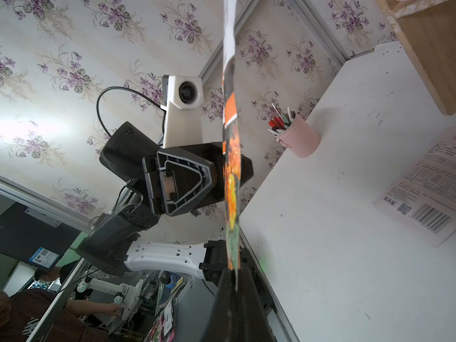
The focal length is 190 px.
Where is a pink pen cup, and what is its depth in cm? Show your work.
Pixel: (299, 138)
Opposite edges: (290, 148), (310, 127)
Size in the image = sqrt((310 - 290)^2 + (148 - 127)^2) = 29 px
True size ≈ 8.3 cm
Depth = focal length * true size / size in the image = 190 * 8.3 / 29 = 54.4 cm
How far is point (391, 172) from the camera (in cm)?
36.8
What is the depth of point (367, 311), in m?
0.289
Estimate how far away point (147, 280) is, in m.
1.161
